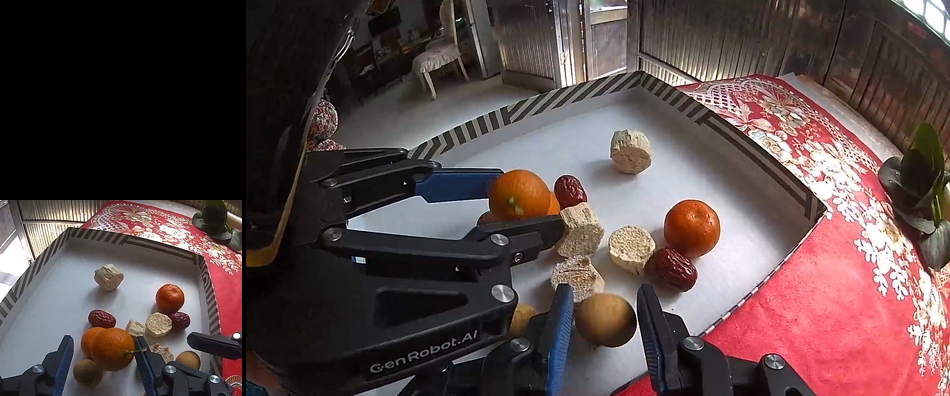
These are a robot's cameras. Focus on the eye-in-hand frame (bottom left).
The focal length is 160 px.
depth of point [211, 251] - 0.29 m.
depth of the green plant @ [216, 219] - 0.33 m.
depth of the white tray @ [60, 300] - 0.18 m.
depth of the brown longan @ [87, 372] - 0.11 m.
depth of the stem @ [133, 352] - 0.11 m.
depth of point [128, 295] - 0.19 m.
